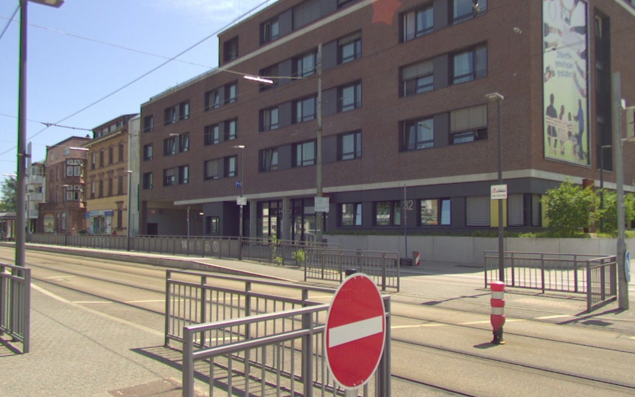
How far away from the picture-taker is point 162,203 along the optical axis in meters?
47.9

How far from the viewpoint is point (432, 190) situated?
78.9ft

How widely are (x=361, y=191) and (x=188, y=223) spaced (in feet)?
78.7

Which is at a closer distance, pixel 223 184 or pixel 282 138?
pixel 282 138

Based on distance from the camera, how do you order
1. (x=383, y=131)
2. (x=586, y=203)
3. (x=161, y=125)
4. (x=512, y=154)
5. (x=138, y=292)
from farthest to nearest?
(x=161, y=125) → (x=383, y=131) → (x=512, y=154) → (x=586, y=203) → (x=138, y=292)

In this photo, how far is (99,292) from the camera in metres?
11.5

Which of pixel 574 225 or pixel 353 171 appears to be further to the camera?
pixel 353 171

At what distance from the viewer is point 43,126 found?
54.2ft

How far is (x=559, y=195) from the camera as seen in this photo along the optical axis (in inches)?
801

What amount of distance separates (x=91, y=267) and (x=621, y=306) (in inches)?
756

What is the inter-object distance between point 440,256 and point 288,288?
37.6 feet

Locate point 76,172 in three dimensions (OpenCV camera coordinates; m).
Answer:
(-34.66, -3.64, 65.75)

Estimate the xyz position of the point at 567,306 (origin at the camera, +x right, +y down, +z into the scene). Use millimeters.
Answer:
(4952, 2092, 9500)

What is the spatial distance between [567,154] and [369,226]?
1038 cm

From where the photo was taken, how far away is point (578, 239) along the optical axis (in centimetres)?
1943

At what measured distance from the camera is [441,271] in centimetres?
1895

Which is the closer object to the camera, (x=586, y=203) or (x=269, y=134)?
(x=586, y=203)

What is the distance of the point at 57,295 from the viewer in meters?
10.8

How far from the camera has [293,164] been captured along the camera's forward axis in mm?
32039

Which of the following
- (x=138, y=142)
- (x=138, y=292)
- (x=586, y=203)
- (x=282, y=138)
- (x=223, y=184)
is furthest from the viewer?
(x=138, y=142)

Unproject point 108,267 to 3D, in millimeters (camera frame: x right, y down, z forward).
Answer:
(-9017, 2914, 19718)

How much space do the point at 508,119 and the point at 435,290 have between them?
40.4ft

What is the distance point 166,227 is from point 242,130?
1970cm
